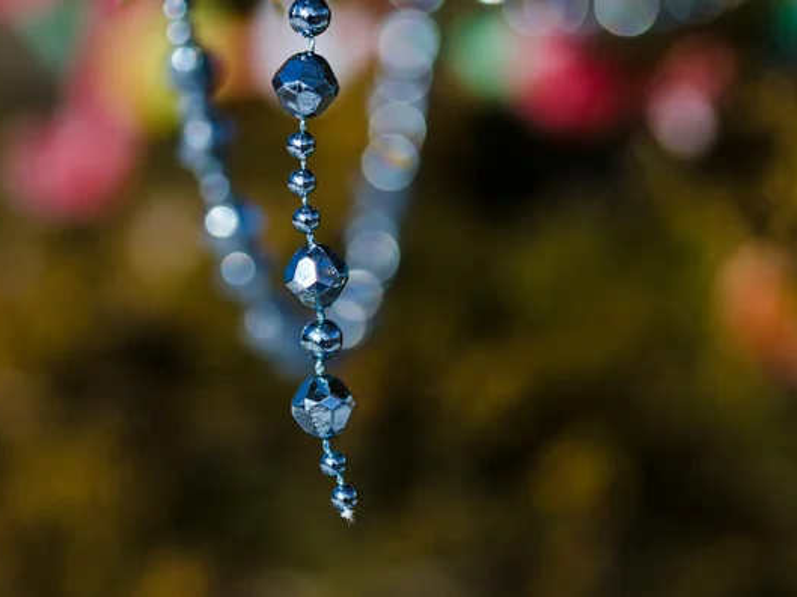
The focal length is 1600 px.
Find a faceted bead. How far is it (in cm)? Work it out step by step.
Position in the image: (305, 85)
Edge pixels: (302, 118), (309, 52)
Span in pixels = sqrt((309 - 302)^2 + (118 - 52)^2) = 66 px
Real span: about 1.2 cm
Depth = focal length * real span / span in pixels = 1600 * 1.2 / 66 = 29.1 cm
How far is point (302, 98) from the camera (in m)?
0.287
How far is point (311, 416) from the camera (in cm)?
29.9
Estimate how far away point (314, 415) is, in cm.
29.9
